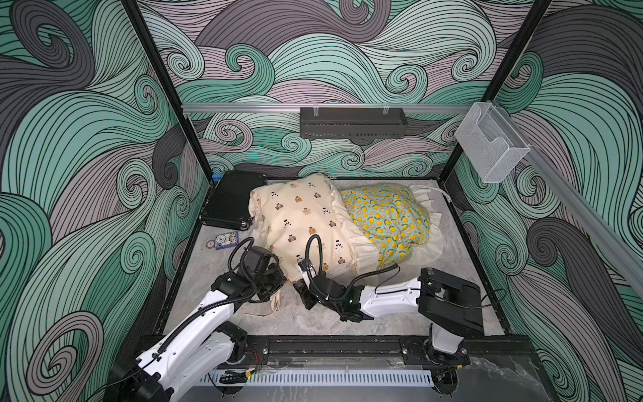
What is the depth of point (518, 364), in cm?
71.8
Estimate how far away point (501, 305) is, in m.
0.885
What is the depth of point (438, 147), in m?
1.152
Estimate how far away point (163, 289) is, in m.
0.894
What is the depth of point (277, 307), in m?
0.809
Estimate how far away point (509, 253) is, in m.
0.861
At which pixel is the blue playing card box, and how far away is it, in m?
(227, 240), 0.989 m
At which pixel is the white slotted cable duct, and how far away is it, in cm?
(379, 379), 70.9 cm
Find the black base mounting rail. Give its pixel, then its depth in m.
(286, 350), 0.762 m
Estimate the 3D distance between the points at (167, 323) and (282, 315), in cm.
38.0
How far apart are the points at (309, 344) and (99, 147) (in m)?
0.820
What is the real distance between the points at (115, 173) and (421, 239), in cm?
103.0
